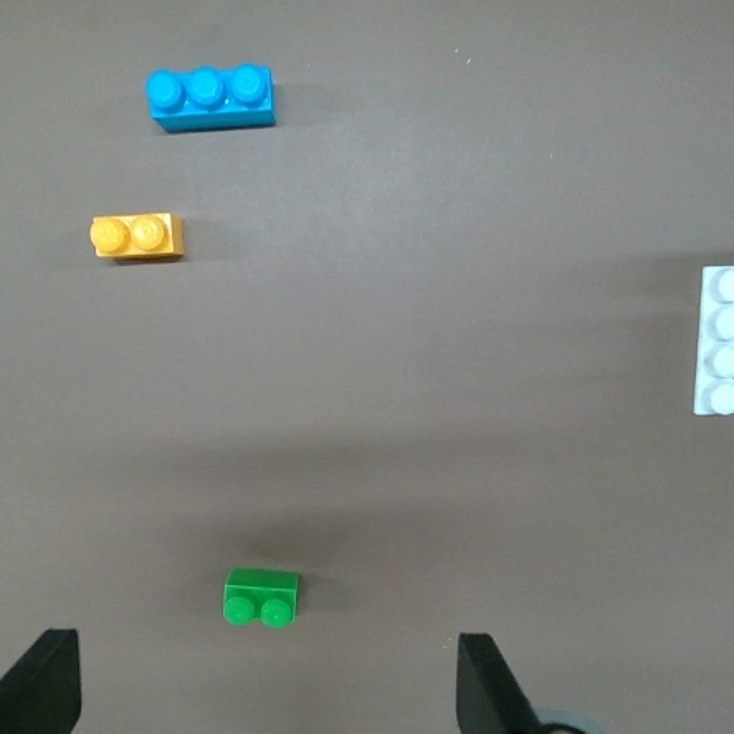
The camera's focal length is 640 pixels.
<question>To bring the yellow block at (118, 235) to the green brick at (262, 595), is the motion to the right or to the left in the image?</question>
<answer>right</answer>
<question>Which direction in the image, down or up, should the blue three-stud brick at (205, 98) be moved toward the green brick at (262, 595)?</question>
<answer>down</answer>
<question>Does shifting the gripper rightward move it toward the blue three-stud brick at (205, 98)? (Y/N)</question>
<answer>N</answer>
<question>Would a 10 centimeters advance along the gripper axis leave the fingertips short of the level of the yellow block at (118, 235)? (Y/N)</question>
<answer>Y</answer>
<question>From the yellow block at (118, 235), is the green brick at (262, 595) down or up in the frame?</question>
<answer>down</answer>
